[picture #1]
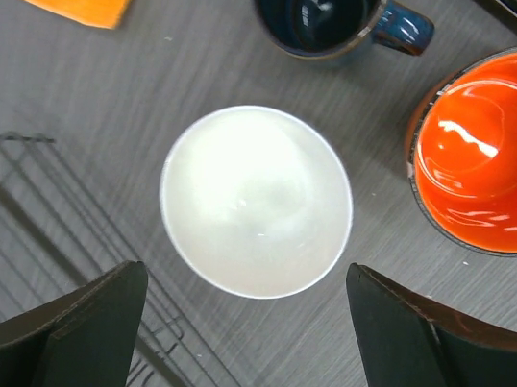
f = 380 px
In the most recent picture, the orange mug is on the right.
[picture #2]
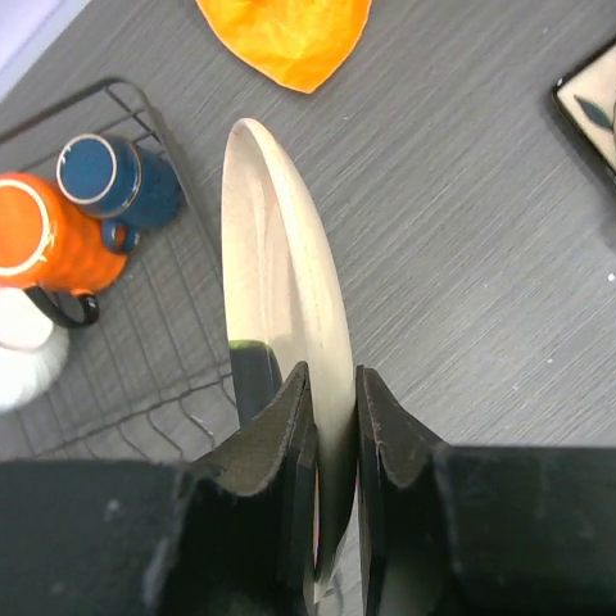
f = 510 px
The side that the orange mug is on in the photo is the left.
